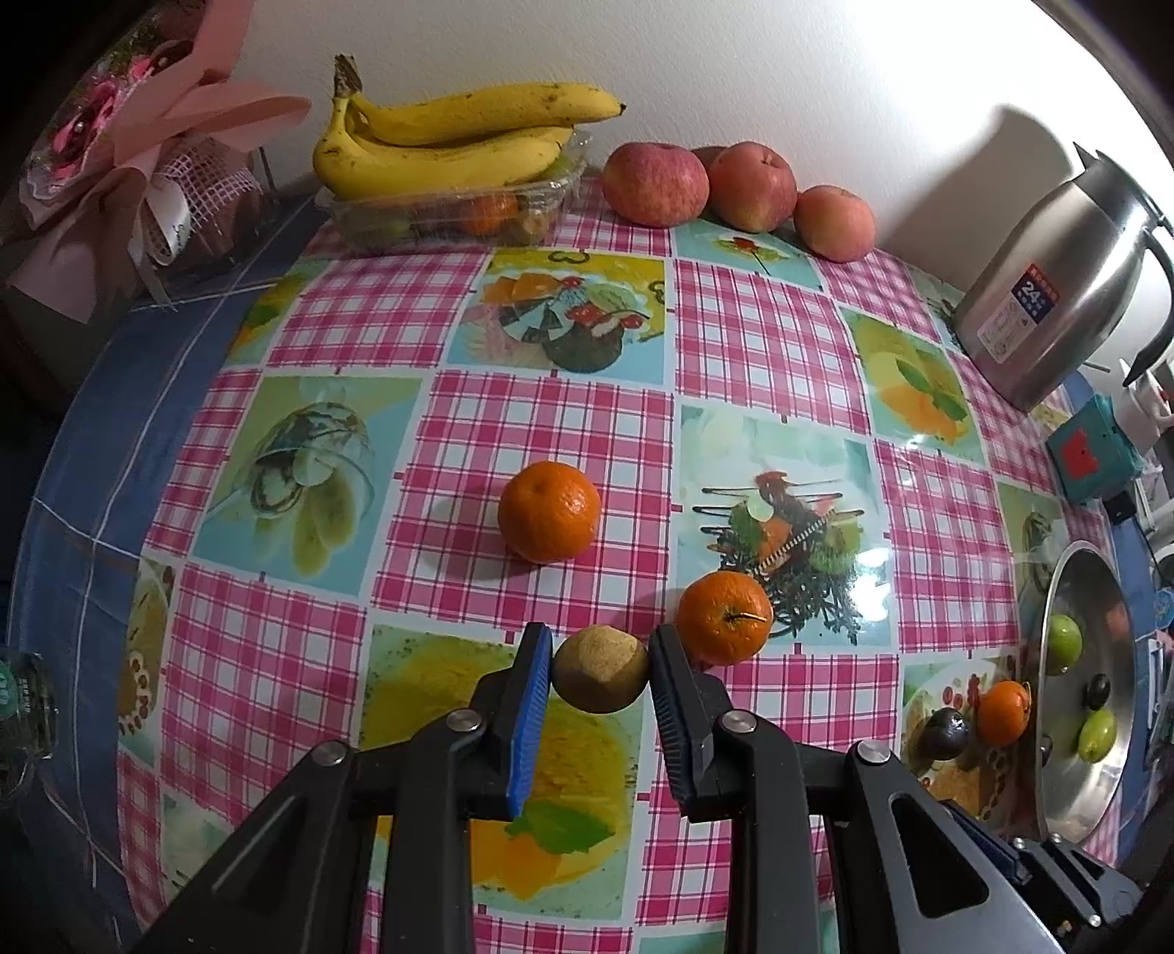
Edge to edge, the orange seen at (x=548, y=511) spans 1.5 inches.
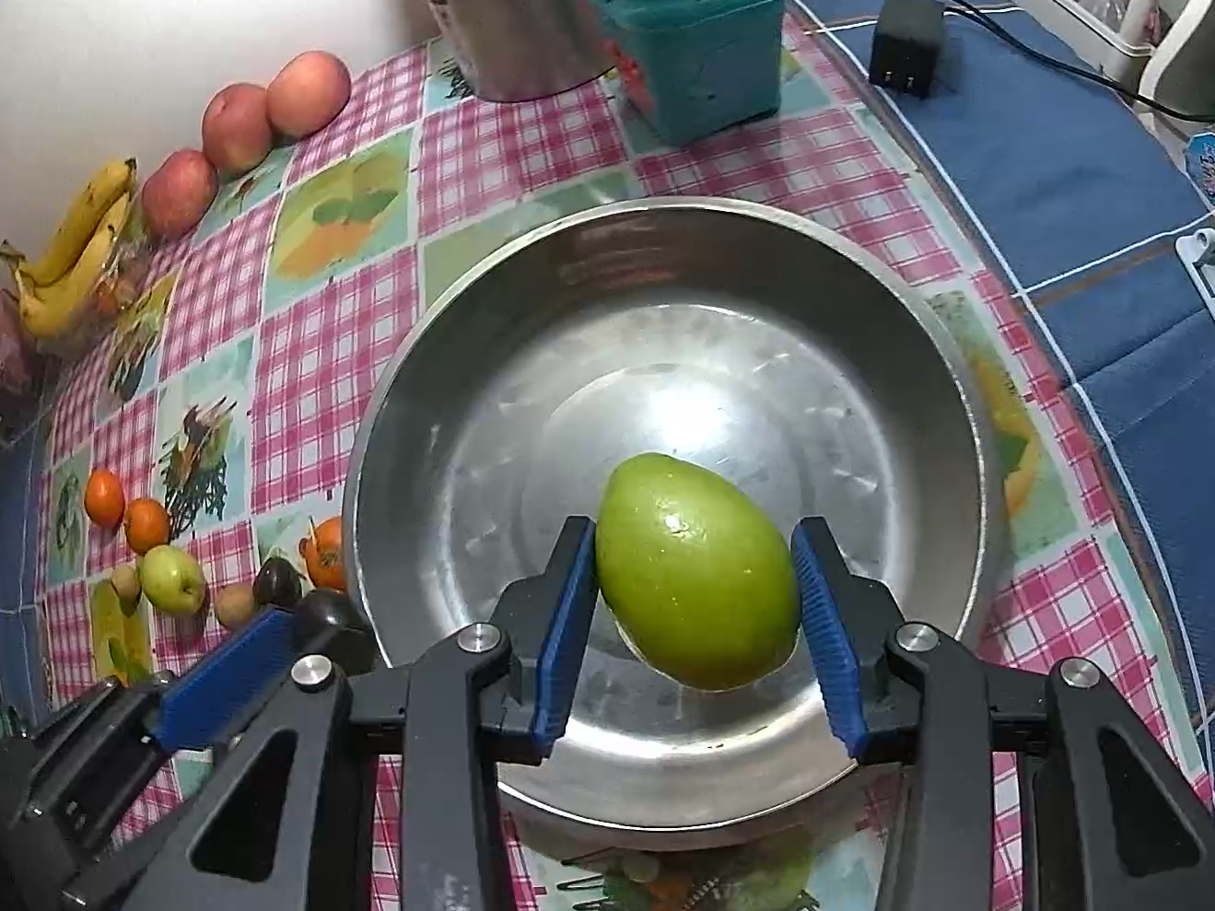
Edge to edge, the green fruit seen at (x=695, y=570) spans 1.4 inches.
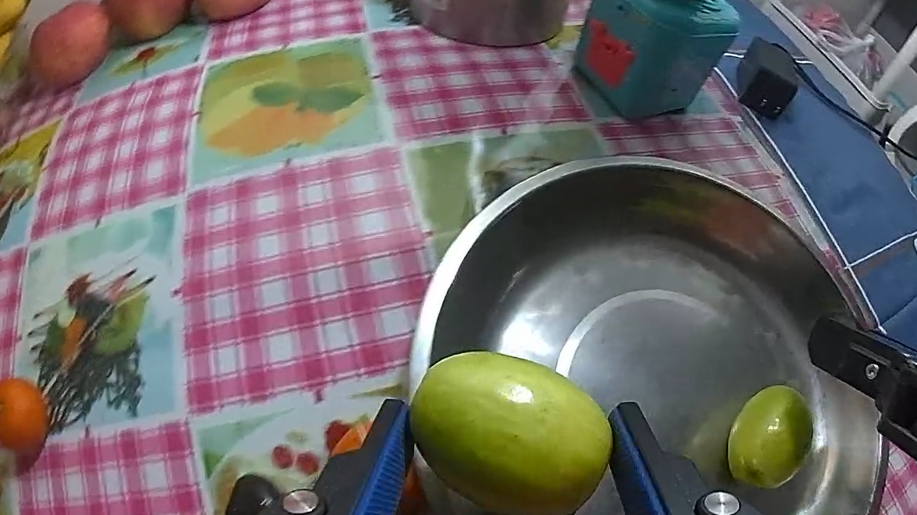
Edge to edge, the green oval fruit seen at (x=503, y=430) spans 1.9 inches.
